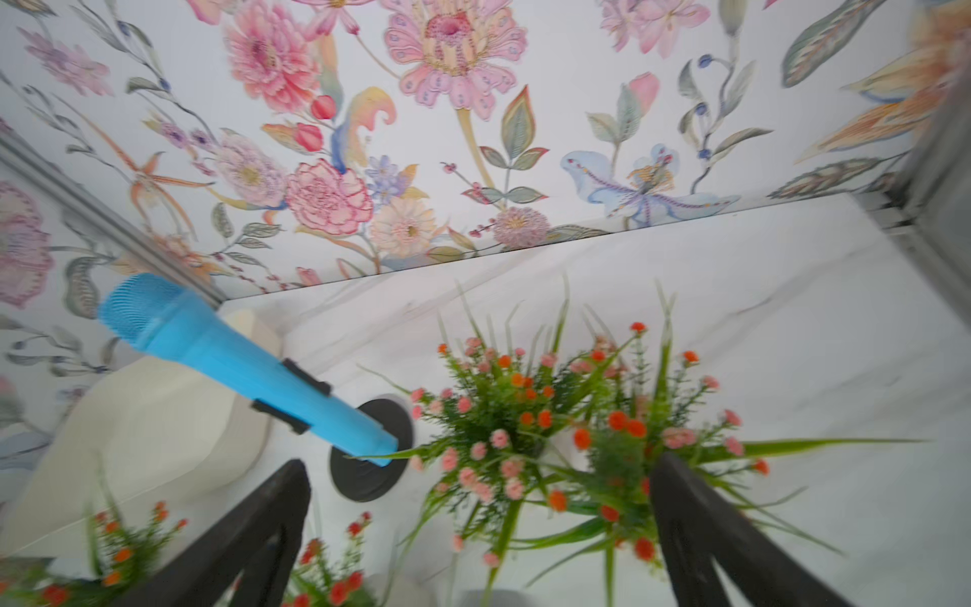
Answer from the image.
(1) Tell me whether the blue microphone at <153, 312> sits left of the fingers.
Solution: yes
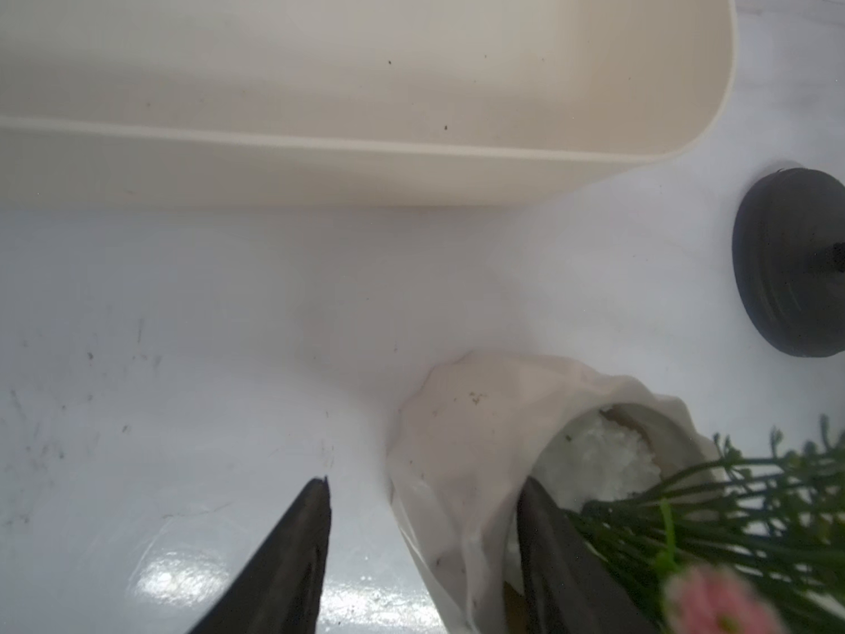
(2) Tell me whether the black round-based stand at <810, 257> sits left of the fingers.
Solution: no
